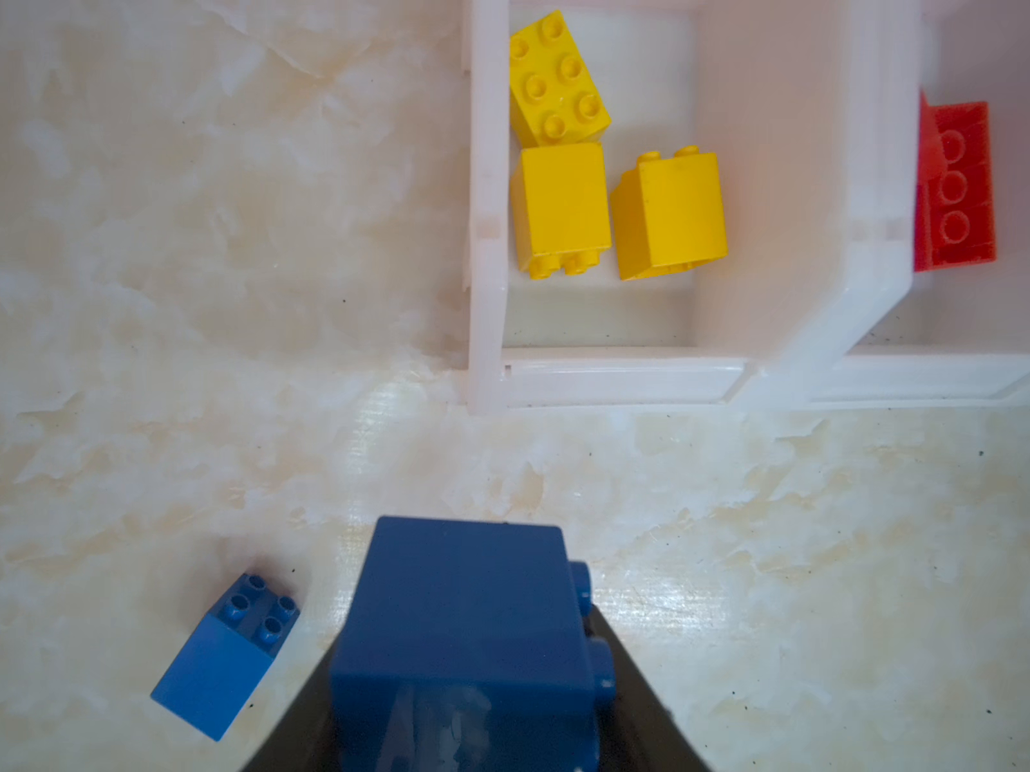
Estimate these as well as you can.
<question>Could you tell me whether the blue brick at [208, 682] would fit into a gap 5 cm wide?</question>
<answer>yep</answer>
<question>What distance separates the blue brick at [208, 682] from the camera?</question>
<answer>It's roughly 17 cm from the lens.</answer>
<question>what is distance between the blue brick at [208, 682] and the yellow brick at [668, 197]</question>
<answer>I get 25 cm.</answer>
